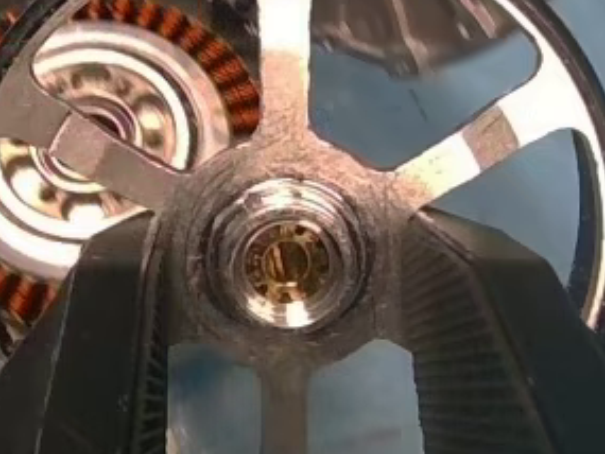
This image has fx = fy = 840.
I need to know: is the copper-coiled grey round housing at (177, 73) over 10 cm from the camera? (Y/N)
Y

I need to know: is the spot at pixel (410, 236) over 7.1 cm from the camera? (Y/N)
Y

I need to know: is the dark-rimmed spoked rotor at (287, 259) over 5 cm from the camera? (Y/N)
Y

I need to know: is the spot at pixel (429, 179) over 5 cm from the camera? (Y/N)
Y

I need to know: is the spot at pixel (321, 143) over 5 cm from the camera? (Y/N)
Y

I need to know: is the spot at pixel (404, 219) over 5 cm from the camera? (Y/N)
Y

